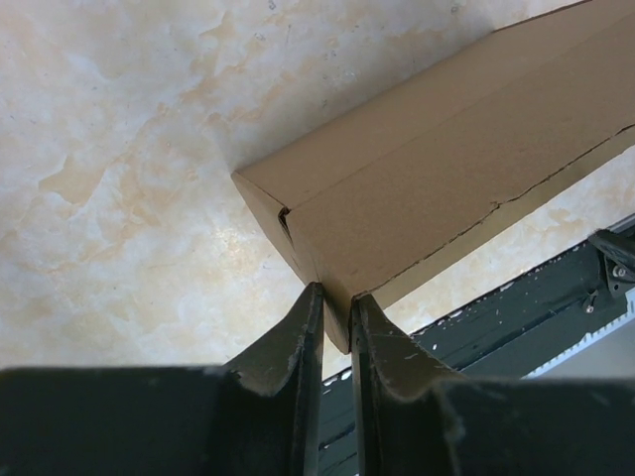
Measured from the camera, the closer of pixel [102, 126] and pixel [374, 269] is pixel [374, 269].
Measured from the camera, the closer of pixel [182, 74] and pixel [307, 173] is pixel [307, 173].
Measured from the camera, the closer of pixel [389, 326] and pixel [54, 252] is pixel [389, 326].
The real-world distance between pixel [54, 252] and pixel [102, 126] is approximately 96 millimetres.
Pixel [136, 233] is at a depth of 322 millimetres.
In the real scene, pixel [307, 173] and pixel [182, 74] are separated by 163 millimetres, point to point.
